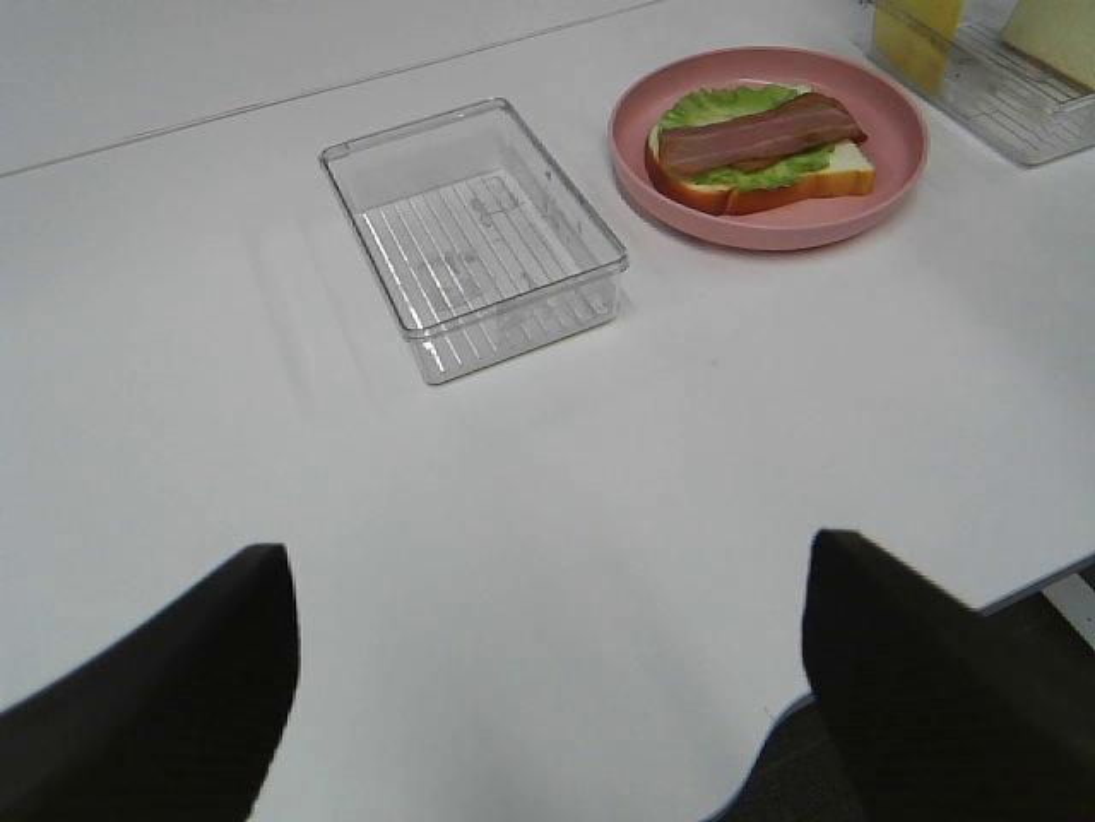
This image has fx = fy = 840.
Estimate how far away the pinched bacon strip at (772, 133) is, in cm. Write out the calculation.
True span ≈ 13.1 cm
Edges: (661, 162), (850, 113)
Apparent span = sqrt((850 - 661)^2 + (162 - 113)^2) = 195 px
Depth = focal length * true span / apparent span = 840 * 13.1 / 195 = 56.4 cm
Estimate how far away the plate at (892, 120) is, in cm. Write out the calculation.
True span ≈ 20.4 cm
Edges: (611, 148), (926, 148)
Apparent span = 926 - 611 = 315 px
Depth = focal length * true span / apparent span = 840 * 20.4 / 315 = 54.4 cm
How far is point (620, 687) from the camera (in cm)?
35.8
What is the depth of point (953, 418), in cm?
44.2
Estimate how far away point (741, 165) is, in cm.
55.0
